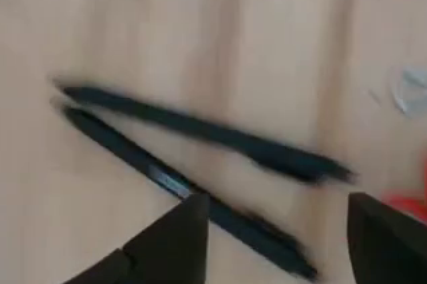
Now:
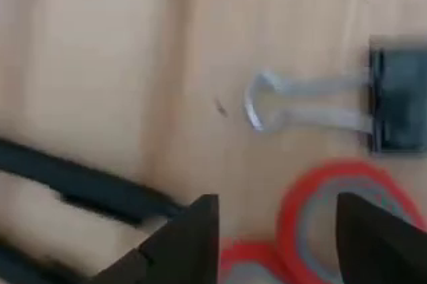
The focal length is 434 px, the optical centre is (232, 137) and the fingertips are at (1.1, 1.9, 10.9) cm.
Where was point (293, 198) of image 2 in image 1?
out of view
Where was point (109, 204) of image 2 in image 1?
[290, 167]
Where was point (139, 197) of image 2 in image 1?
[313, 162]
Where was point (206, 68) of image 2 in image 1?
[364, 68]
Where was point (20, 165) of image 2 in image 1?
[229, 138]
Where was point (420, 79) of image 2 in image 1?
out of view
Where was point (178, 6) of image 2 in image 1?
[340, 23]
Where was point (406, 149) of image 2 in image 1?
out of view
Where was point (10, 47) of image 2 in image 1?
[218, 58]
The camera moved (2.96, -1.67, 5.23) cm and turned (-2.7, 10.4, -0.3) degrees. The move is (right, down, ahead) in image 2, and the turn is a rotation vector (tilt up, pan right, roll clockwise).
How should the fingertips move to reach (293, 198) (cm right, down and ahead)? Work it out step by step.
Match in image 1: out of view, so can't triangulate
Estimated depth ≈ 13.4 cm
Right of the camera = (x - centre x) × depth / focal length = (293 - 232) × 13.4 / 434 = 1.9 cm
Down from the camera = (y - centre y) × depth / focal length = (198 - 137) × 13.4 / 434 = 1.9 cm
From the fingertips = (right, down, depth) - fingertips = (1.9, 1.9, 13.4) - (1.1, 1.9, 10.9) = (0.8, 0.0, 2.5) cm
Between the fingers? no
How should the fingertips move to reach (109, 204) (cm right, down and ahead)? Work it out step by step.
Match in image 1: (290, 167)
Lens distortion: small
With the camera's turn undone = (290, 167) rotated by (2.7, -10.4, 0.3) degrees = (211, 146)
Disparity in x = 211 - 109 = 102 px
Pixels from centre = 211 - 232 = -21 px
Depth = (focal length × move right - pixels from centre × move ahead) / disparity = (434 × 2.96 - (-21) × 5.23) / 102 = (1284.64 - (-109.83)) / 102 = 1394.47 / 102 = 13.7 cm
Right of the camera = (x - centre x) × depth / focal length = (109 - 232) × 13.7 / 434 = -3.9 cm
Down from the camera = (y - centre y) × depth / focal length = (204 - 137) × 13.7 / 434 = 2.1 cm
From the fingertips = (right, down, depth) - fingertips = (-3.9, 2.1, 13.7) - (1.1, 1.9, 10.9) = (-5.0, 0.2, 2.8) cm
Between the fingers? no
